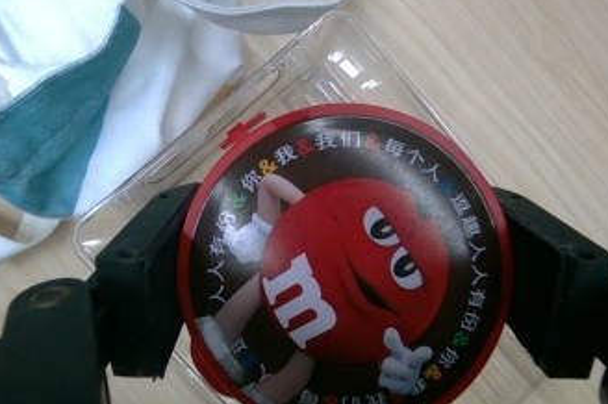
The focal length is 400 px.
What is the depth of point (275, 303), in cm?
7.5
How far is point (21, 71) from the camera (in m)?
0.214
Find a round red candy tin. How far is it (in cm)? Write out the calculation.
Location: (345, 247)
Edge pixels: (180, 254), (508, 254)
Apparent size = 508 − 180 = 328 px
Actual size ≈ 6.2 cm
Distance from the camera = focal length × actual size / apparent size = 400 × 6.2 / 328 = 7.6 cm
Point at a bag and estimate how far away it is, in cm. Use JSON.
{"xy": [6, 132], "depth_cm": 14.6}
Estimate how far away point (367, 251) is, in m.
0.075
